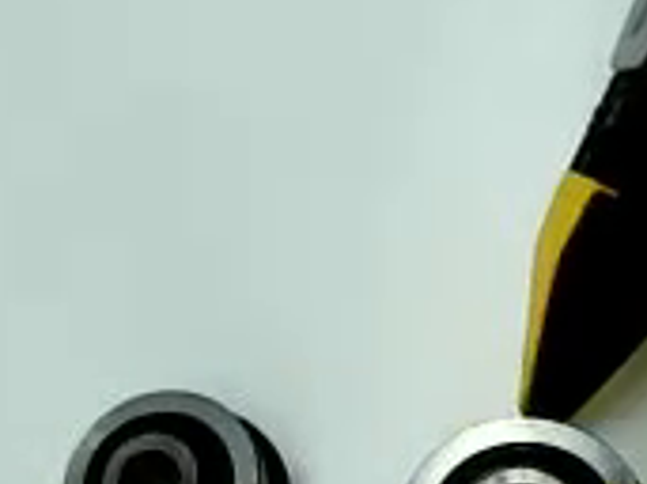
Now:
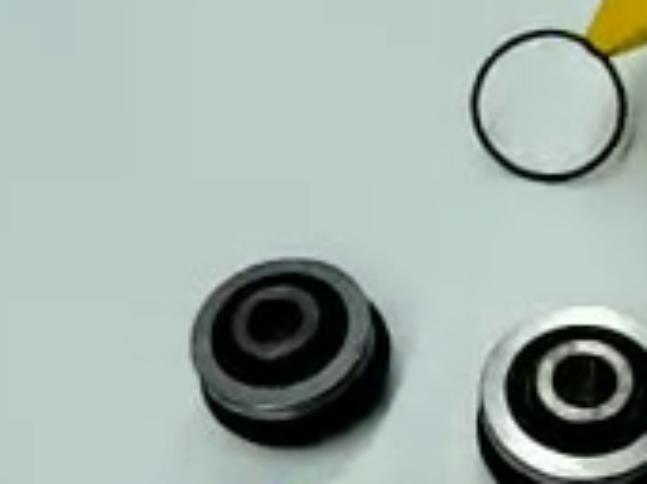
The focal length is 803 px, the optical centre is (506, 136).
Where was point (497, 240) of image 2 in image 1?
[397, 325]
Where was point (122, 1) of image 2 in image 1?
out of view
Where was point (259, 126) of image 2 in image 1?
[118, 208]
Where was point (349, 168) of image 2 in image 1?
[221, 251]
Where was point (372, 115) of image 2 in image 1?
[240, 179]
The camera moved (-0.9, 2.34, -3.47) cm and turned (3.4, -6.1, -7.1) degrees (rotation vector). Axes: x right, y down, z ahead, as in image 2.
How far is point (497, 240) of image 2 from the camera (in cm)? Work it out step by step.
In image 1: (397, 325)
Lens distortion: small
Without the rotation = (397, 325) rotated by (-3.4, 6.1, 7.1) degrees = (456, 364)
Shift in y = 364 - 240 = 124 px
Pixels from centre = 364 - 136 = 228 px
Depth = (focal length · move down - pixels from centre · move ahead) / shift = (803 · 2.34 - 228 · (-3.47)) / 124 = (1879.02 - (-791.16)) / 124 = 2670.18 / 124 = 21.5 cm
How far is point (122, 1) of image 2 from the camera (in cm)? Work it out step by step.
In image 1: out of view, so can't triangulate
Estimated depth ≈ 31.6 cm
